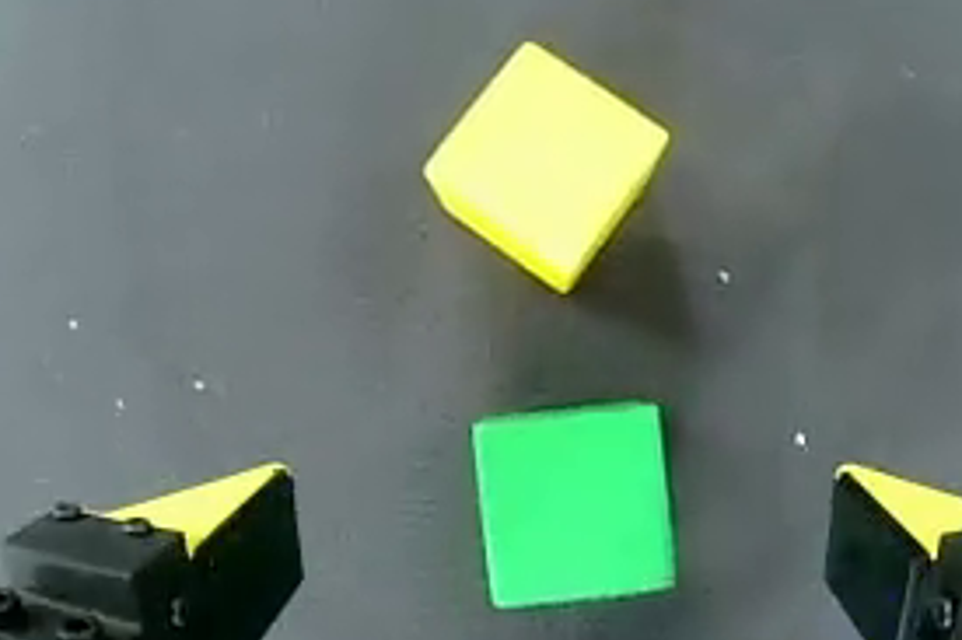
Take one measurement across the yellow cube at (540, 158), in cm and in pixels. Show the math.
Real span ≈ 3.1 cm
Endpoints: (469, 105), (620, 218)
Span in pixels = sqrt((620 - 469)^2 + (218 - 105)^2) = 189 px
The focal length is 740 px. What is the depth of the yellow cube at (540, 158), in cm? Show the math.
Depth = focal length * real span / span in pixels = 740 * 3.1 / 189 = 12.1 cm
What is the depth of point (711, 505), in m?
0.138
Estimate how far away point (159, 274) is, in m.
0.143
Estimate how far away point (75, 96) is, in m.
0.151
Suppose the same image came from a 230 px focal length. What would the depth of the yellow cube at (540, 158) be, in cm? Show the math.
Depth = focal length * real span / span in pixels = 230 * 3.1 / 189 = 3.8 cm
